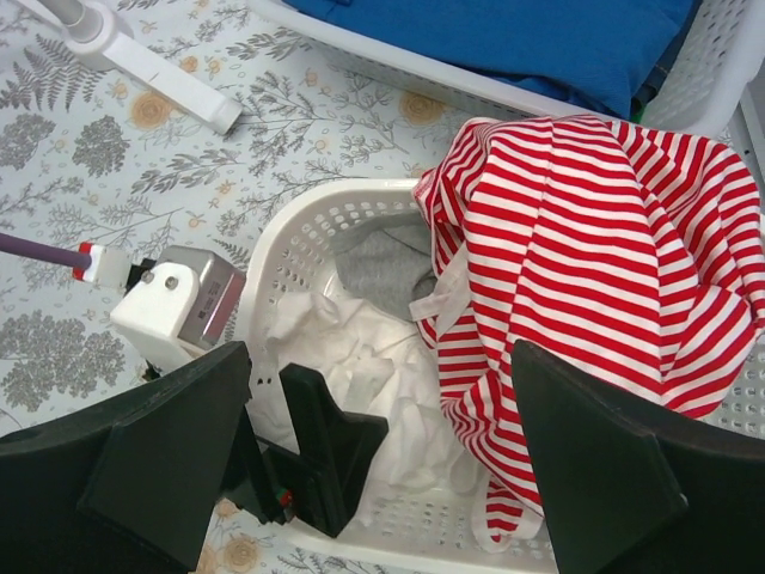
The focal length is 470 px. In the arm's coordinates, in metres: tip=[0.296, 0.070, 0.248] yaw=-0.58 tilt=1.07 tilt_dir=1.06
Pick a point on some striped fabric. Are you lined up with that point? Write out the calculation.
Striped fabric: at (554, 191)
Spot straight below the gripper: (416, 369)
Gap right in the picture ≈ 0.071 m
Gap up in the picture ≈ 0.075 m
Picture right, in the arm's axes = (cos(yaw), sin(yaw)) = (cos(-0.58), sin(-0.58)) = (0.836, -0.548)
Picture up, in the arm's axes = (-sin(yaw), cos(yaw)) = (0.548, 0.836)
Move = gap right × picture right + gap up × picture up = 0.071 × (0.836, -0.548) + 0.075 × (0.548, 0.836) = (0.100, 0.024) m
Target = tip + move = (0.296, 0.070) + (0.100, 0.024) = (0.396, 0.094) m
Distance to move = √(0.100² + 0.024²) = 0.103 m
Lined up (within 0.02 m)? 0.103 ≥ 0.02, so no
